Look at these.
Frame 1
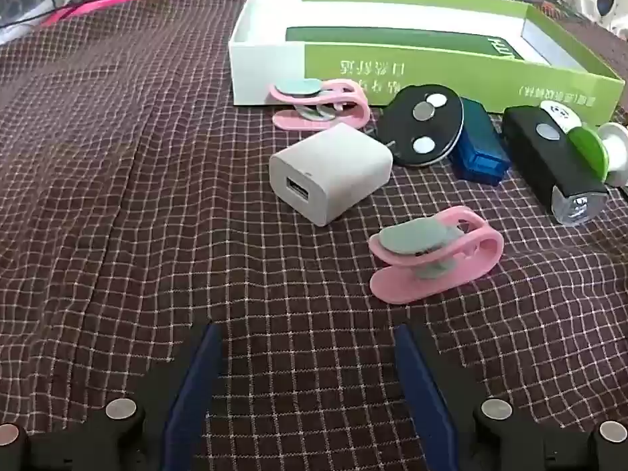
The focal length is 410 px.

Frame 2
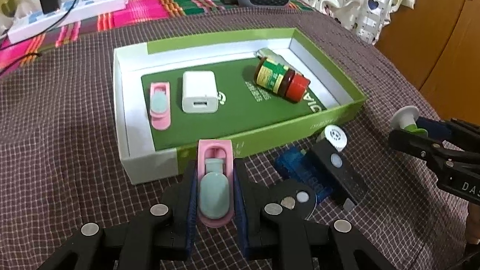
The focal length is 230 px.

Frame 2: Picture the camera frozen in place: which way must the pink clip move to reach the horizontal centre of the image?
right
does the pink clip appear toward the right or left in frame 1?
right
